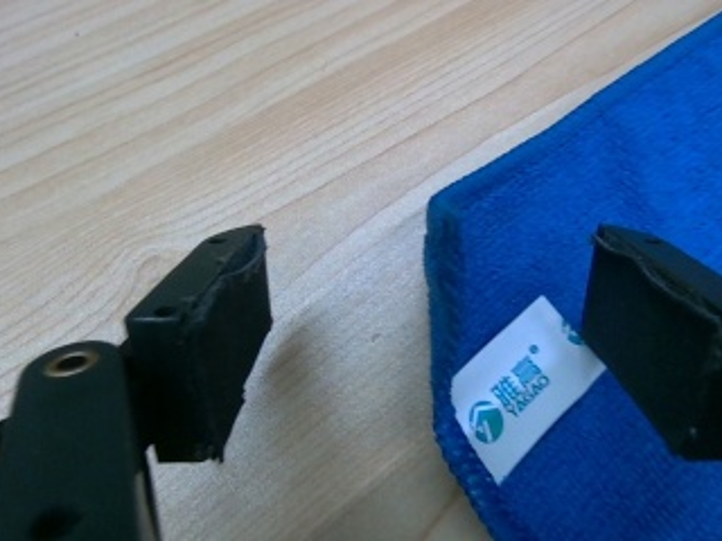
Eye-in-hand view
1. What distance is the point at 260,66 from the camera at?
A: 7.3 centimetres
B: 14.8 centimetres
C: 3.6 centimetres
B
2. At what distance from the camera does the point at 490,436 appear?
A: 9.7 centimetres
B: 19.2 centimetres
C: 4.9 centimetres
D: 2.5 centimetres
A
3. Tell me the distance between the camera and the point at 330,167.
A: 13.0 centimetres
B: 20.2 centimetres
A
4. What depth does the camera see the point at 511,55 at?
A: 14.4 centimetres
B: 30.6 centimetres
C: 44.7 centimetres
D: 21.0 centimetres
A
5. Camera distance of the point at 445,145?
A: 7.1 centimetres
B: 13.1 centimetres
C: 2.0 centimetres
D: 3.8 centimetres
B
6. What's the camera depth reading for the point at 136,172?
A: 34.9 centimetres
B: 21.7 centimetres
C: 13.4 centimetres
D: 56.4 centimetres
C
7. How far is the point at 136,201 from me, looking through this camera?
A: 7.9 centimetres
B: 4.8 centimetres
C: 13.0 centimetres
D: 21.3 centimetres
C
